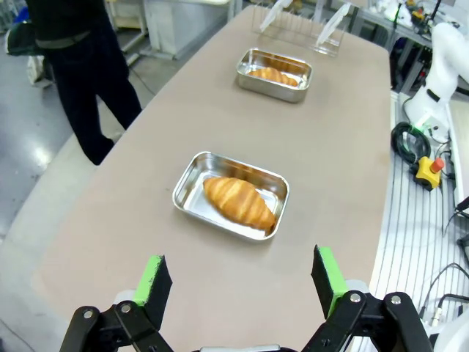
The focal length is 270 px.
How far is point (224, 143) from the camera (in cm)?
57.0
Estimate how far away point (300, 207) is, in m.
0.501
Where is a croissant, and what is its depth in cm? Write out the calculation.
Pixel: (235, 197)
Endpoints: (215, 177), (267, 229)
Apparent size = √((267 − 215)² + (229 − 177)²) = 74 px
Real size ≈ 13.1 cm
Depth = focal length × real size / apparent size = 270 × 13.1 / 74 = 47.8 cm
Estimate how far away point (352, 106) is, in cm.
65.7
